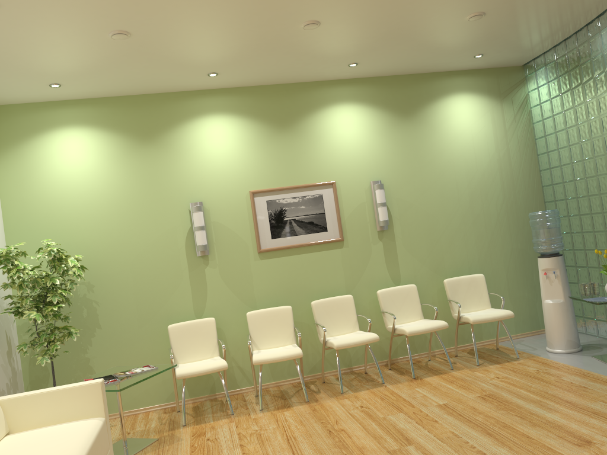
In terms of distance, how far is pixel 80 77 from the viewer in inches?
193

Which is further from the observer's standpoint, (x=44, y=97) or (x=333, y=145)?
(x=333, y=145)

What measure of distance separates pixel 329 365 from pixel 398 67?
3.46m

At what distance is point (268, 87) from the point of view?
5945 millimetres

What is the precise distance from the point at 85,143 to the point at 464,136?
4354 millimetres

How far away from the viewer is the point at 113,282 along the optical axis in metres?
5.50

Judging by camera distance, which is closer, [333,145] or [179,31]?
[179,31]

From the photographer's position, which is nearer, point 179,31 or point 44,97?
point 179,31

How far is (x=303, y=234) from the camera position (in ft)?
19.5

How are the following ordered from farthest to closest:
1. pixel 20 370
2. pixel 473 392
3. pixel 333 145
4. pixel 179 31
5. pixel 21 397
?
pixel 333 145 → pixel 20 370 → pixel 473 392 → pixel 179 31 → pixel 21 397

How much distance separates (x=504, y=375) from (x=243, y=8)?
13.2 feet

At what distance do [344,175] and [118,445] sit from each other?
3588mm

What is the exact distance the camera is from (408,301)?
5955 mm

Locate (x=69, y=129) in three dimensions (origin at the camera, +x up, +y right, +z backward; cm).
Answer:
(102, -245, -549)

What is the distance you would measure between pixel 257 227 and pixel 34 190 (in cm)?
232

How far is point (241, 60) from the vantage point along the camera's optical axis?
507 centimetres

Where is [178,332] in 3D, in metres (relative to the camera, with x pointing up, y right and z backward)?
(-1.08, -1.29, -5.43)

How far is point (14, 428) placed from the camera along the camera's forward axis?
370cm

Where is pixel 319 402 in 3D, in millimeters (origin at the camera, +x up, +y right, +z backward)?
(-1670, 150, -5012)

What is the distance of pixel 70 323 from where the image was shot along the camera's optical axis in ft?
17.7

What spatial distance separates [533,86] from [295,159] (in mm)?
3136

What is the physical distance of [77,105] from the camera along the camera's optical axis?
5520 millimetres

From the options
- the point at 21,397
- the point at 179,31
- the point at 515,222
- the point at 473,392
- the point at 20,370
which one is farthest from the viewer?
the point at 515,222
